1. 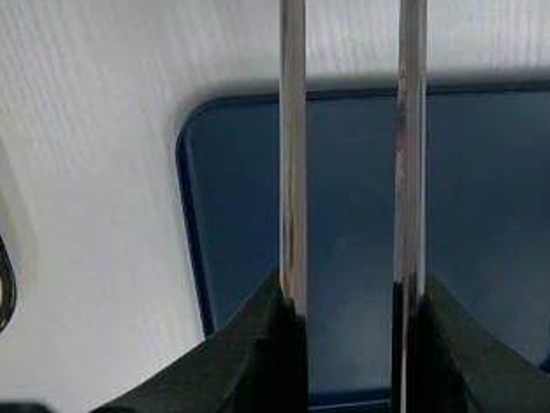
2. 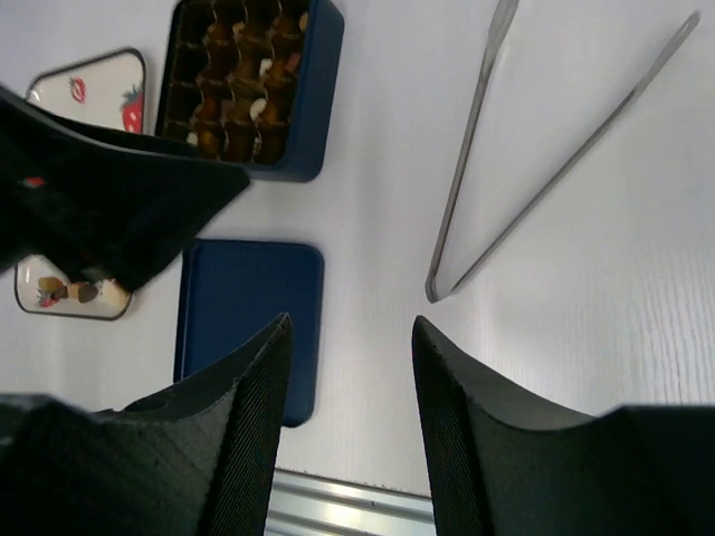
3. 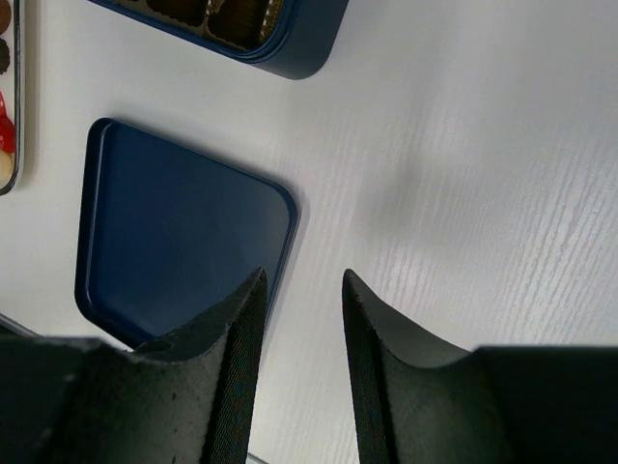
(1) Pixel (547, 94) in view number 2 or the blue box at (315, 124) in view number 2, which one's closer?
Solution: pixel (547, 94) in view number 2
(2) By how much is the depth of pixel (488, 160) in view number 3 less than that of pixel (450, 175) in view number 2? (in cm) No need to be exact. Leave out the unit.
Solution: 19
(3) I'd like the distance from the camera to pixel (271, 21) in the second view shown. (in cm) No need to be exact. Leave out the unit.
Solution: 45
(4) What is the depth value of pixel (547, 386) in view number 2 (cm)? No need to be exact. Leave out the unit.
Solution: 34
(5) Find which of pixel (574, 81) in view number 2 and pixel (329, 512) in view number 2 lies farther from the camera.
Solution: pixel (329, 512) in view number 2
